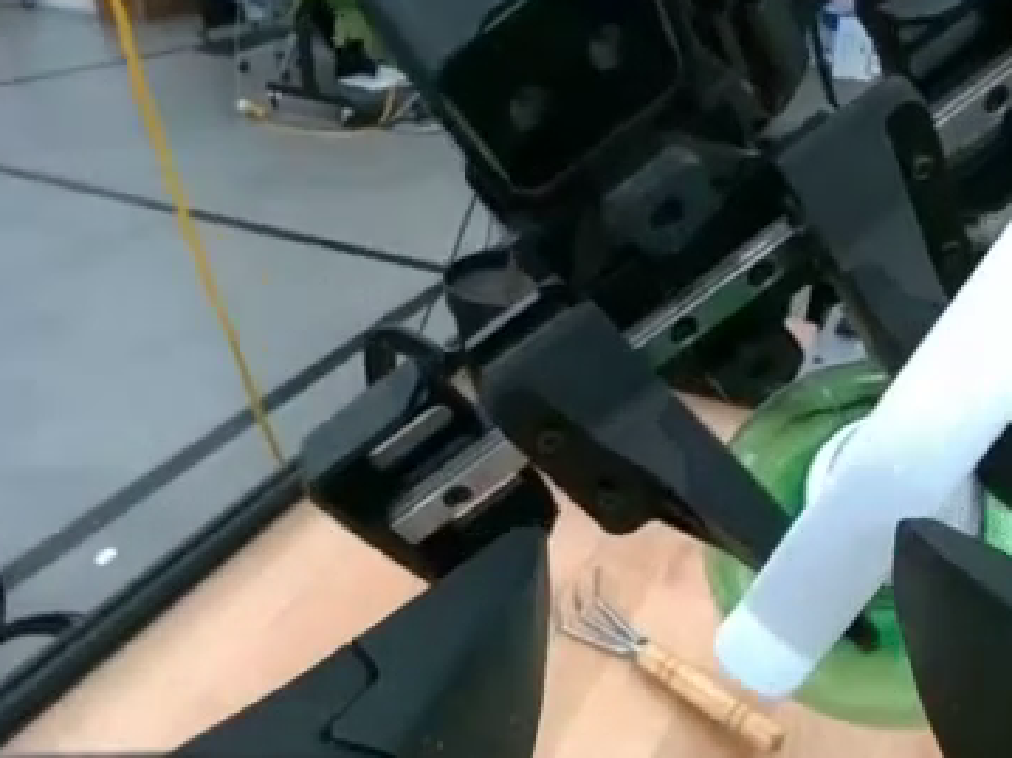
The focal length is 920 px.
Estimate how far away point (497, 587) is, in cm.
8.7
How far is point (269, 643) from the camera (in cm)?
52.4
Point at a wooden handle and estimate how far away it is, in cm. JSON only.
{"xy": [683, 677], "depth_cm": 50.2}
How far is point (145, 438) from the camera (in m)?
2.22
